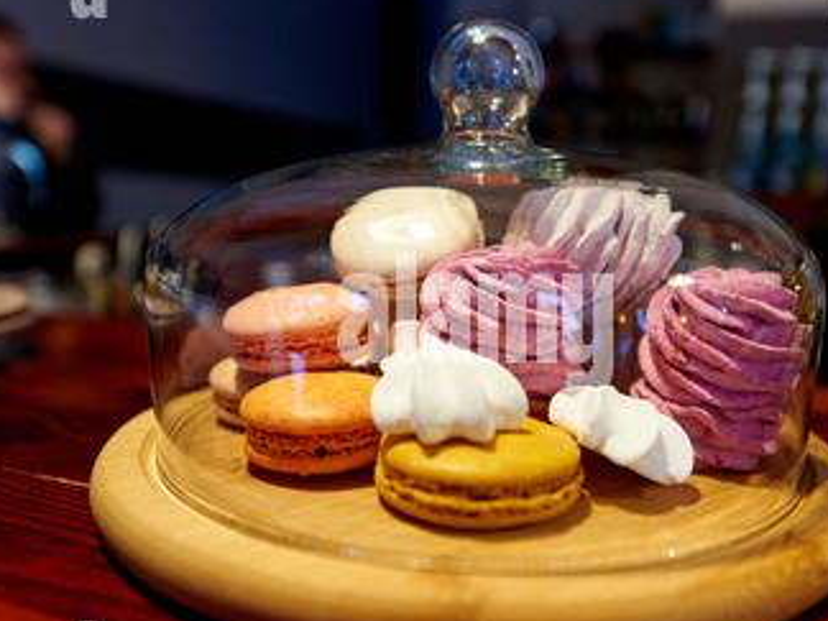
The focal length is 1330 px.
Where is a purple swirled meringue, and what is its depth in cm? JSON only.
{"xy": [724, 361], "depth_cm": 42.7}
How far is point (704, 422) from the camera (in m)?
0.43
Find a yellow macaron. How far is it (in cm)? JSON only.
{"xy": [481, 479], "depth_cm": 37.0}
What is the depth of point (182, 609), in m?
0.36
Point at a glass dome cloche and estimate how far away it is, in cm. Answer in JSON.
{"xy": [481, 348], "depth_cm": 44.6}
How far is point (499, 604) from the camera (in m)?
0.34
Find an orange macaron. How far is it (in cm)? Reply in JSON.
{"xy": [292, 328], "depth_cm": 46.0}
